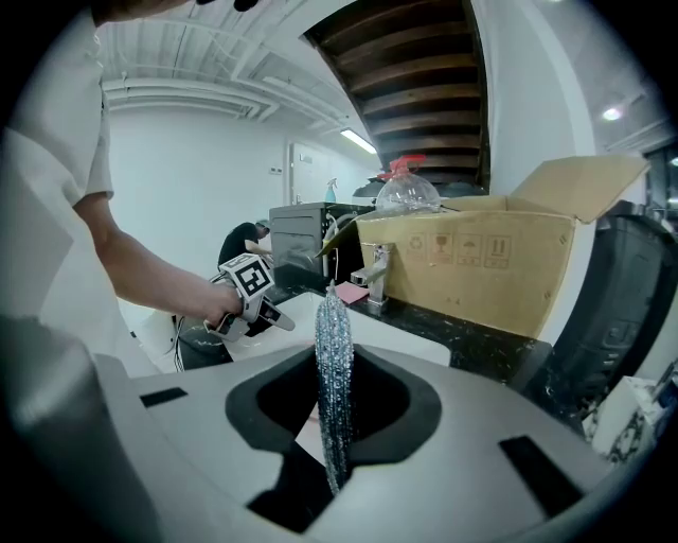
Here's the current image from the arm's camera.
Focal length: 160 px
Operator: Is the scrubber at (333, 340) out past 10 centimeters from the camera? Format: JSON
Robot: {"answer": false}
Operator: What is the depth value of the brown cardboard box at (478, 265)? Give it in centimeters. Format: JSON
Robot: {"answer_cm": 28.4}
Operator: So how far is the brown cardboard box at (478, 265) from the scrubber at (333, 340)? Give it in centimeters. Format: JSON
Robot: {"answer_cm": 36.5}
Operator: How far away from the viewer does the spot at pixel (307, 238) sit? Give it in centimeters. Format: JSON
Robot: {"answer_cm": 82.5}
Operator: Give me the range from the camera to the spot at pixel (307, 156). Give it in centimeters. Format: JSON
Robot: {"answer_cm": 243.9}
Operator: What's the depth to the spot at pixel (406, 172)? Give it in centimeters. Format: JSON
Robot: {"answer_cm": 51.3}
